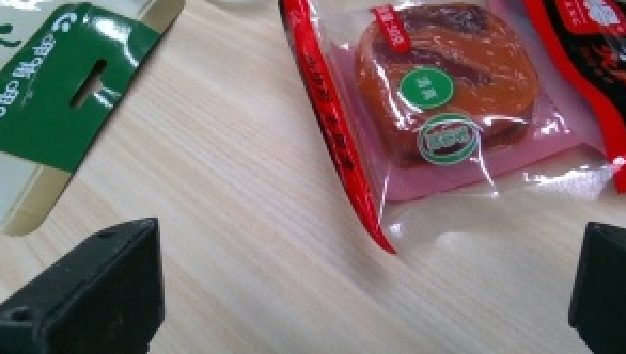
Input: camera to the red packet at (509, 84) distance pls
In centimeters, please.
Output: 15.3 centimeters
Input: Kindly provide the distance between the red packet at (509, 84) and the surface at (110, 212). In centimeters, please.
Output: 14.0 centimeters
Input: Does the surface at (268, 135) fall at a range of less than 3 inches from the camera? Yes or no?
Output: No
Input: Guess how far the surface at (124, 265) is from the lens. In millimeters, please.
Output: 73 millimeters
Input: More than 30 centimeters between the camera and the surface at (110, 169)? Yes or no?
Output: No
